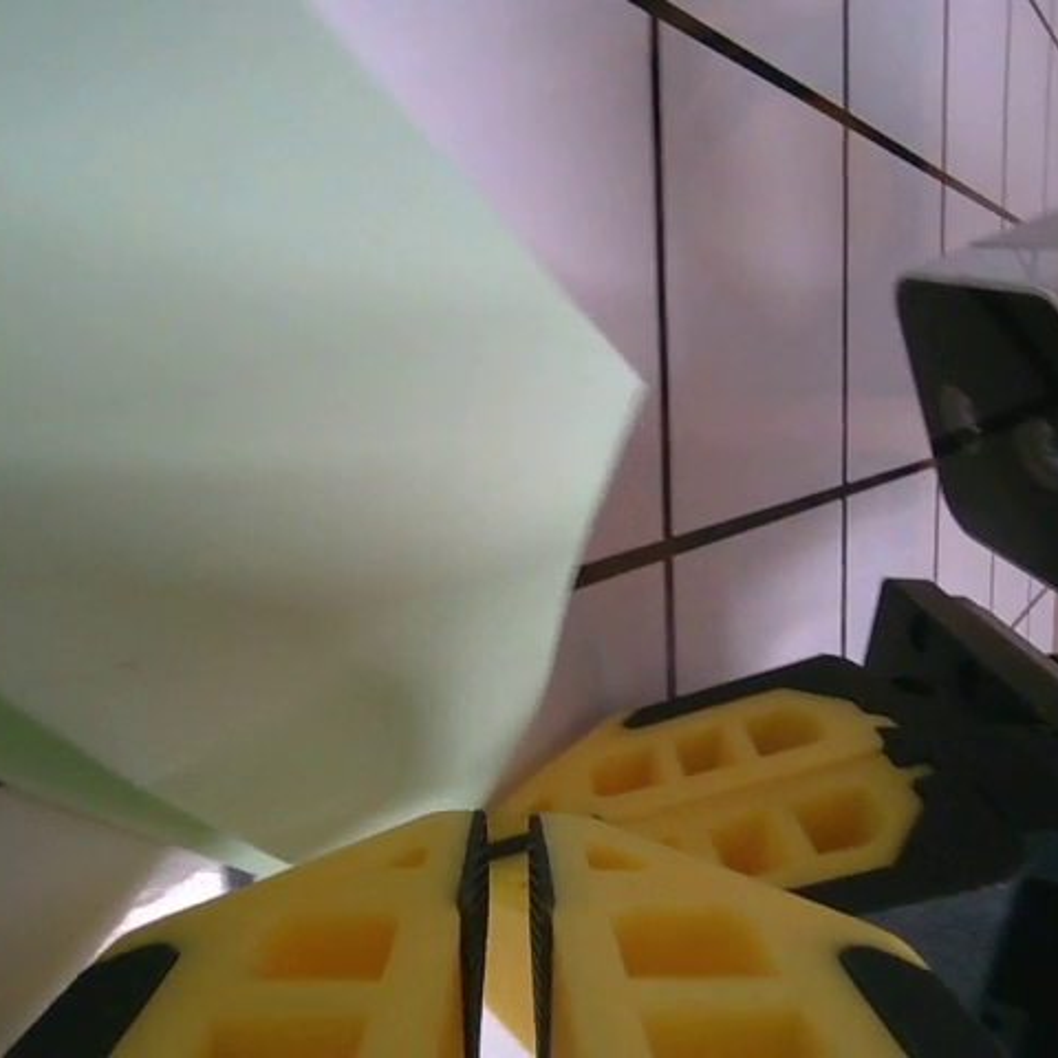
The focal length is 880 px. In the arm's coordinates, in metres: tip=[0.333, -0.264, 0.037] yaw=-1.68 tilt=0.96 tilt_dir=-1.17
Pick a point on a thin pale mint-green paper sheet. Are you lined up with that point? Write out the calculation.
Thin pale mint-green paper sheet: at (208, 430)
Spot straight below the gripper: (341, 796)
Gap right in the picture ~ -0.019 m
Gap up in the picture ~ 0.045 m
Picture right, in the arm's axes = (cos(yaw), sin(yaw)) = (cos(-1.68), sin(-1.68)) = (-0.109, -0.994)
Picture up, in the arm's axes = (-sin(yaw), cos(yaw)) = (0.994, -0.109)
Move = gap right * picture right + gap up * picture up = -0.019 * (-0.109, -0.994) + 0.045 * (0.994, -0.109) = (0.047, 0.014) m
New position = tip + move = (0.333, -0.264) + (0.047, 0.014) = (0.380, -0.250) m
Distance to move = sqrt(0.047**2 + 0.014**2) = 0.049 m
Lined up (within 0.02 m)? 0.049 >= 0.02, so no
